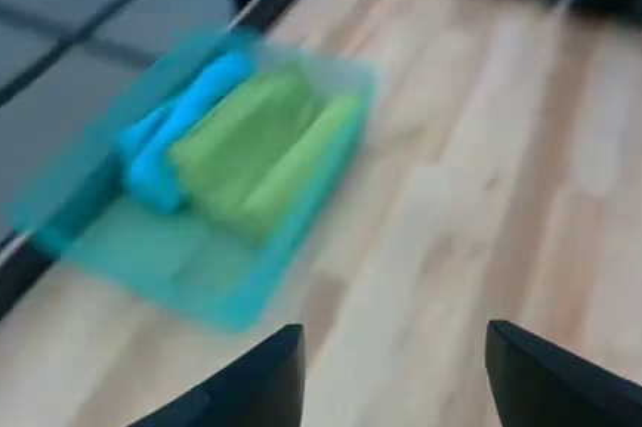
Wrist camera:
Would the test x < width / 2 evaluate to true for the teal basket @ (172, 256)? Yes.
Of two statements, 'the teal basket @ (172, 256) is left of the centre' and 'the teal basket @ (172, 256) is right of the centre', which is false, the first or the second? The second.
